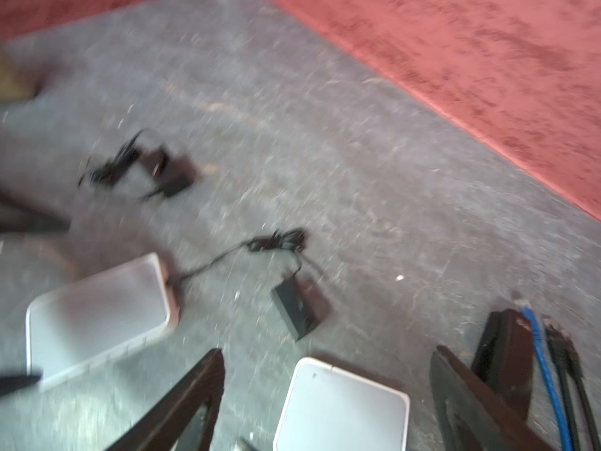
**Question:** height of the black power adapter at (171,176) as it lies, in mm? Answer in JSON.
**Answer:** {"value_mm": 30}

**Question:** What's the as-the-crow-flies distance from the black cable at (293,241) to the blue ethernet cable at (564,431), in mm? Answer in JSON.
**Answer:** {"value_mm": 315}

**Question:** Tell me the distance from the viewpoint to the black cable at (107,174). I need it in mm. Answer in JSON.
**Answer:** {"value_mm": 296}

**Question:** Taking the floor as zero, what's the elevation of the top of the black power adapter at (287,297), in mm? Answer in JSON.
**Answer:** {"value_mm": 34}

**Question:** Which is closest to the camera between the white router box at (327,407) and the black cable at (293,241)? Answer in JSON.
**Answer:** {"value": "white router box"}

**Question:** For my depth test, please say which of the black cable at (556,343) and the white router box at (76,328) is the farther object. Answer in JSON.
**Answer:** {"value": "black cable"}

